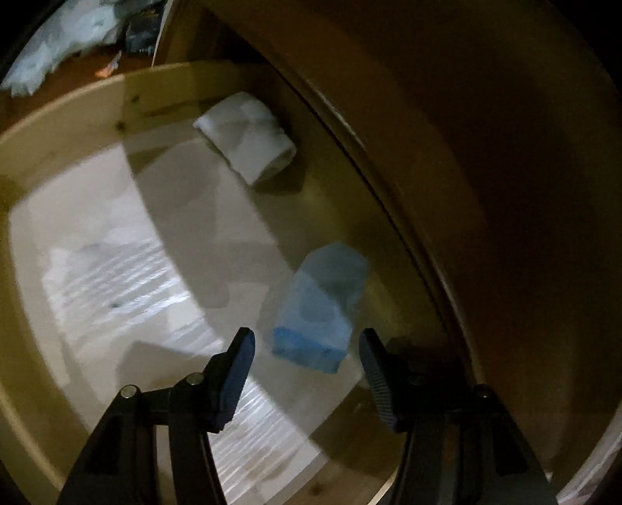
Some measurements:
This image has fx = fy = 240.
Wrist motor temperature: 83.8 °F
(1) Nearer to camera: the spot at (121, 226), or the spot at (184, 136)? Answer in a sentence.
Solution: Weighing the spot at (121, 226) against the spot at (184, 136) for camera distance, the nearer is the spot at (121, 226).
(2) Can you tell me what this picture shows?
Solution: A black gripper is reaching into an open wooden drawer that holds a rolled or folded white item and a pale blue one.
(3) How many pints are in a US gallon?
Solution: There are 8 pints in a US gallon.
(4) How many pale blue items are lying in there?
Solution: There is one pale blue item.
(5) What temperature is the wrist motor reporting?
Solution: The wrist motor is reporting 83.8 °F.
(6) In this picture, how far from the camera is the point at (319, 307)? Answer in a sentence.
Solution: From where the picture was taken, the point at (319, 307) is about 6.5 in away.
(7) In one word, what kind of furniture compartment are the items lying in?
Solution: Drawer
